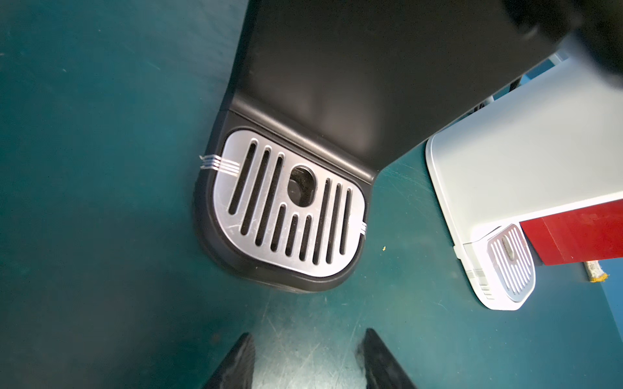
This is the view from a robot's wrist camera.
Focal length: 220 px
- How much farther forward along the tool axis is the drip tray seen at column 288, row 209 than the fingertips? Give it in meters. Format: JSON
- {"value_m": 0.055}
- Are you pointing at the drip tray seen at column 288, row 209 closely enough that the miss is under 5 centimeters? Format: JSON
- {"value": true}
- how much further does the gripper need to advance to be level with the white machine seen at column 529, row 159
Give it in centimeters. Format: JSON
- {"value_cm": 10.2}
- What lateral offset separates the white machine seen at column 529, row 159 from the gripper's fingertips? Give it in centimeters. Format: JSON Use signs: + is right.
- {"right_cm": 17.2}
